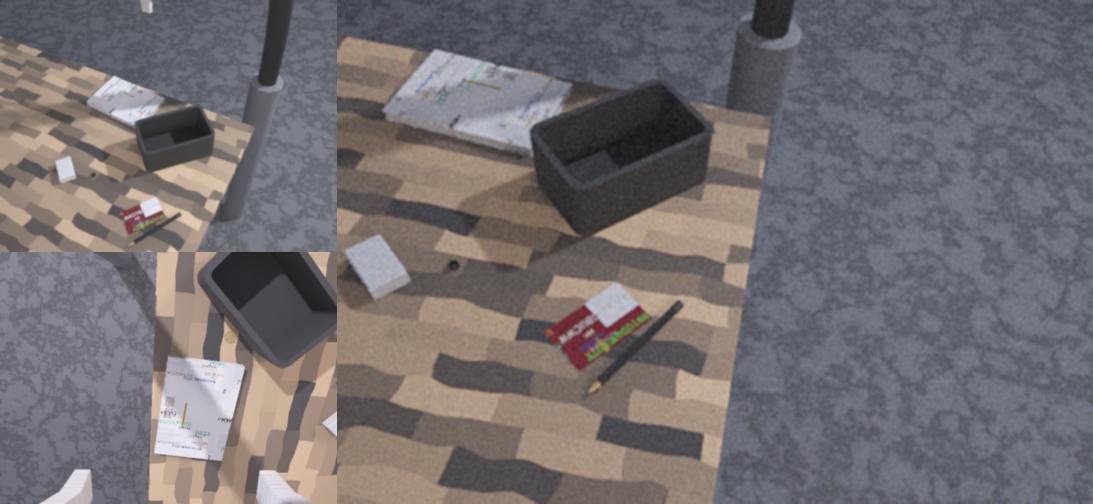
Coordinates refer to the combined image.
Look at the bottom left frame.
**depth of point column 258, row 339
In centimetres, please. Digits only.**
35.5

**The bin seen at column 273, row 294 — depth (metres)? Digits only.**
0.406

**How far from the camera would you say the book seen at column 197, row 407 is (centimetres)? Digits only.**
44.7

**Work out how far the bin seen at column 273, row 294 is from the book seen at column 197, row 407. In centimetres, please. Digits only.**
20.6

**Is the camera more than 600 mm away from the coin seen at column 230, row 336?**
no

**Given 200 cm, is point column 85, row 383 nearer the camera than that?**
yes

